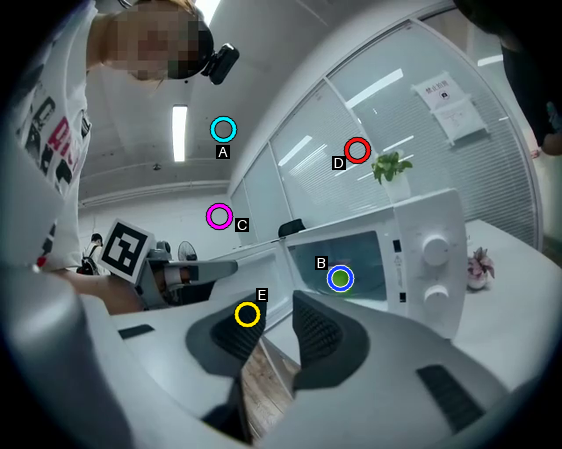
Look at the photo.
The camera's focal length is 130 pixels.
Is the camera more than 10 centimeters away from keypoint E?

no

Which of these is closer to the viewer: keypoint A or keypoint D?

keypoint D

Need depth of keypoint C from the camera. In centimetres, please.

~323.6 centimeters

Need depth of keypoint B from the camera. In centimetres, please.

~32.3 centimeters

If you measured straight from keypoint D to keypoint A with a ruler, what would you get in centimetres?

~295.9 centimeters

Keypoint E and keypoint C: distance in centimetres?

~357.4 centimeters

